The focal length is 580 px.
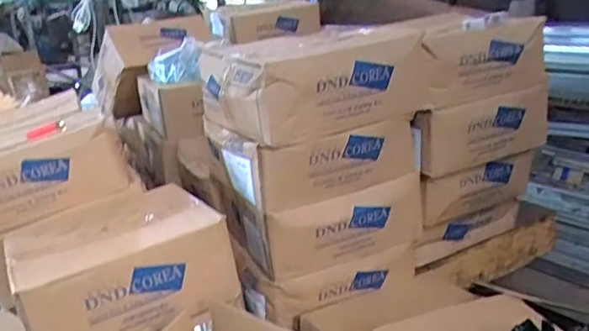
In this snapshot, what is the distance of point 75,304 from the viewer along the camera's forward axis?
0.836 meters

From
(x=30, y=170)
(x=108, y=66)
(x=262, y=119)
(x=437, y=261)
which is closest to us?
(x=262, y=119)

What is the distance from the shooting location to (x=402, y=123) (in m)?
1.098

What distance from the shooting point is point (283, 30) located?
2.263 metres

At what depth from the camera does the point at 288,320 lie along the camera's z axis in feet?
3.463

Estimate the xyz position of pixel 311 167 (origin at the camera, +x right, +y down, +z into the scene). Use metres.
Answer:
(0.029, 0.004, 0.994)

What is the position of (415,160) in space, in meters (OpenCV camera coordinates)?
(0.234, -0.009, 1.130)

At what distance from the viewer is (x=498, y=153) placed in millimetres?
1164

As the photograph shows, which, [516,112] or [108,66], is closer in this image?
[516,112]

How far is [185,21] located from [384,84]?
144.7 centimetres

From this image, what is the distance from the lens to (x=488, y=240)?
133.6 centimetres

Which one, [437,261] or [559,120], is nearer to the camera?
[437,261]

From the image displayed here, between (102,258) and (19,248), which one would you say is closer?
(102,258)

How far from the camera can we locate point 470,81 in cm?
111.0

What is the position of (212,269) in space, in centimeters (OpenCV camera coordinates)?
(-13.3, 16.8, 94.2)

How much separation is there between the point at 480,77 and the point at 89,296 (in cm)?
78.7

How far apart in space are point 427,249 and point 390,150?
290 mm

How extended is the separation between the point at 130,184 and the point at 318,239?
416mm

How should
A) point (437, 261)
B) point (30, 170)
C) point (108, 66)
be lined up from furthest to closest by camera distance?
point (108, 66), point (437, 261), point (30, 170)

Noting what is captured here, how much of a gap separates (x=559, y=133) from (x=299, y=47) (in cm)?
150.0

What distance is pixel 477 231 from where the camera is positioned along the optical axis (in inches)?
51.51

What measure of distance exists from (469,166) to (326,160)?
349mm

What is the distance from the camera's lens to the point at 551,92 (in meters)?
2.004
